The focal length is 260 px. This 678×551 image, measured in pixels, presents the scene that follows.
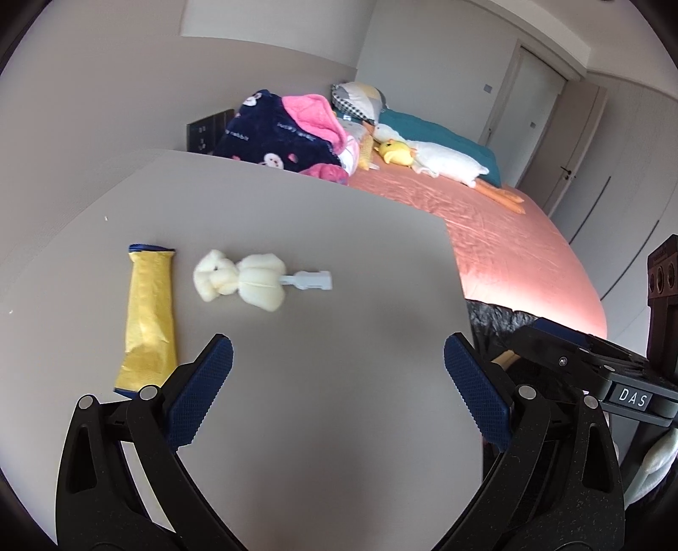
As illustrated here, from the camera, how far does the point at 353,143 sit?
2.878ft

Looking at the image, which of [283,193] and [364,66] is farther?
[364,66]

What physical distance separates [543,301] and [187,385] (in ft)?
3.821

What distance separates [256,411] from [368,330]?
0.110 m

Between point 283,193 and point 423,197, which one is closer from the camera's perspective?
point 283,193

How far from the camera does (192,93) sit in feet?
1.139

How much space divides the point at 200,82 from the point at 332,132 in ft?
1.010

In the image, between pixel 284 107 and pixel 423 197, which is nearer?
pixel 284 107

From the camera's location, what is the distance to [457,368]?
0.095 meters

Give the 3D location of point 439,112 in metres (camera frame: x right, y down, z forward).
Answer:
(1.081, -1.717, 2.343)

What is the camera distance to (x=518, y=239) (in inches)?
44.22

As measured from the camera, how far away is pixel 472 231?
1032mm

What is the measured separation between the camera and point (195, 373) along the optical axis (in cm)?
7.5

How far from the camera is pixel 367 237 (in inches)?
11.81

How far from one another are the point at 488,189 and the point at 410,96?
1584 mm

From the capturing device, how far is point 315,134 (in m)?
0.494

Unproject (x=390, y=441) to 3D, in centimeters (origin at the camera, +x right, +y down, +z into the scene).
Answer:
(3.4, 11.6, 14.7)
